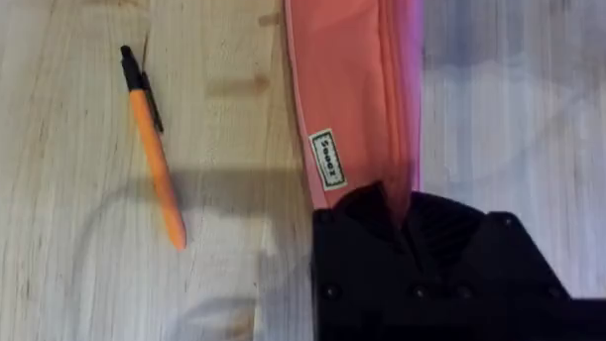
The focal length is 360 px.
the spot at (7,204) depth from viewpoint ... 0.24 metres
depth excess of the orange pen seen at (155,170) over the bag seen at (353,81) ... 0.05 metres
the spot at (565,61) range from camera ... 0.30 metres
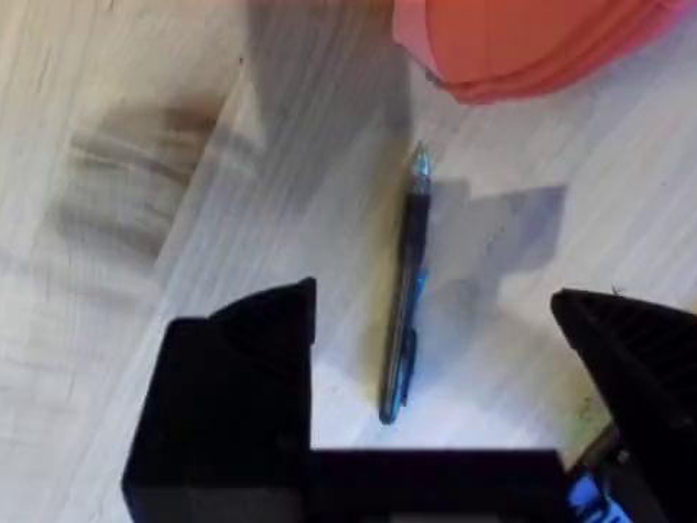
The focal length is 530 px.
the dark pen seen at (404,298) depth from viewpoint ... 0.25 metres
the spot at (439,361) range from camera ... 0.28 metres
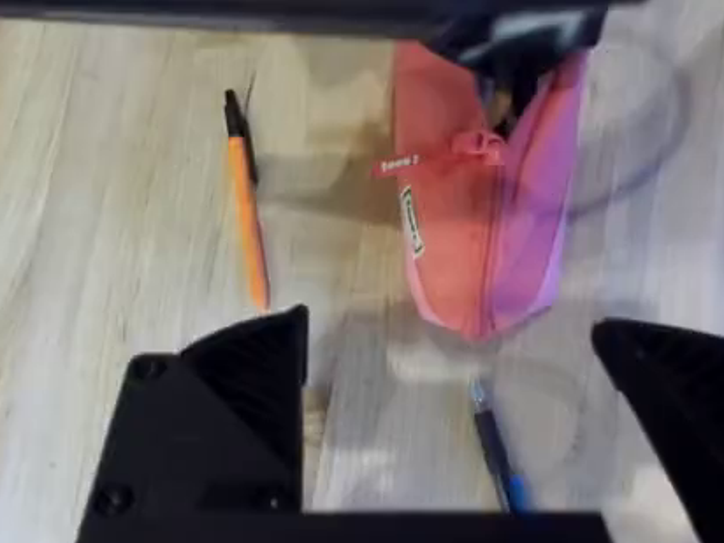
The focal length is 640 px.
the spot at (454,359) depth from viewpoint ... 0.37 metres
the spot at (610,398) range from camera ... 0.36 metres
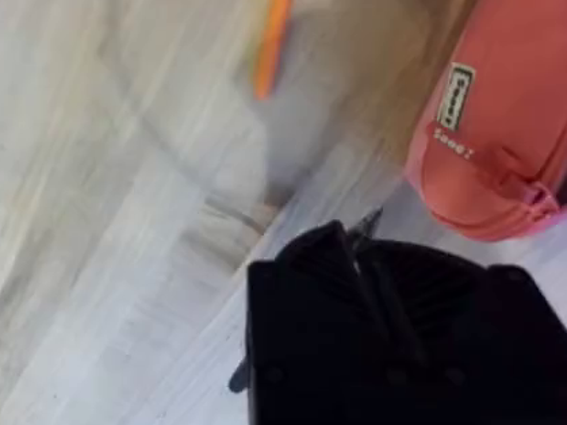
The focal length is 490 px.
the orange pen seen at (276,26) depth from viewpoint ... 0.27 metres
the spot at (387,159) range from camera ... 0.31 metres
